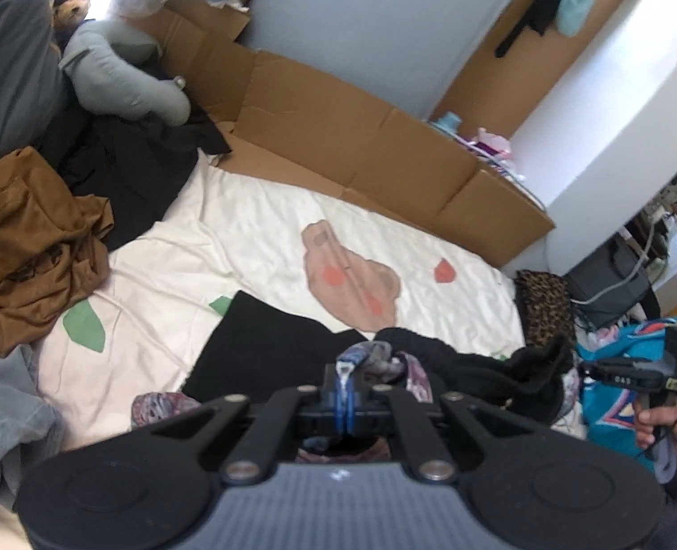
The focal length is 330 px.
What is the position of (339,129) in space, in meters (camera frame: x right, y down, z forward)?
(0.002, -0.308, 0.644)

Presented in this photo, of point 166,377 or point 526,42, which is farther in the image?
point 526,42

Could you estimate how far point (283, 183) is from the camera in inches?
25.90

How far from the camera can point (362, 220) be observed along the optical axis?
65.3cm

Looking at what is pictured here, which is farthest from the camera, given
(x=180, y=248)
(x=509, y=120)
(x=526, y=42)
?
(x=509, y=120)

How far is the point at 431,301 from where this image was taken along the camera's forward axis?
23.25 inches

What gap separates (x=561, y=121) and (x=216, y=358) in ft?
2.797

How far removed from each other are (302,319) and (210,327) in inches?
4.78

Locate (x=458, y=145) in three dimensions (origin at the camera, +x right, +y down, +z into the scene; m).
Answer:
(0.229, -0.252, 0.566)

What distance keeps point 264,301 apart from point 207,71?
51.4cm

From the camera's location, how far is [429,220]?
2.322ft

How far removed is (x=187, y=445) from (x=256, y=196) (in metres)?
0.555

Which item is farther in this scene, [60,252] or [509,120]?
[509,120]

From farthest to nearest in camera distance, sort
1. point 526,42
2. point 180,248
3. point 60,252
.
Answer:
point 526,42 → point 180,248 → point 60,252

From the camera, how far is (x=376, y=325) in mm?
514

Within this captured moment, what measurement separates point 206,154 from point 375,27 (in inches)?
16.10

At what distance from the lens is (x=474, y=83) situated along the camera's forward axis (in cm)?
68.1

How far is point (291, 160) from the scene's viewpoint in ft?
2.371

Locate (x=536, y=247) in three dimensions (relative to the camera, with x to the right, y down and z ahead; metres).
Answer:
(0.459, -0.070, 0.662)

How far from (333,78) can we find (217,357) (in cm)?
55.2

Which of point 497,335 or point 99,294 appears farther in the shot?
point 497,335

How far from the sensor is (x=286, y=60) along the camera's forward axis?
55.4 centimetres

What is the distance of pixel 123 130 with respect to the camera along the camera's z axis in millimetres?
383
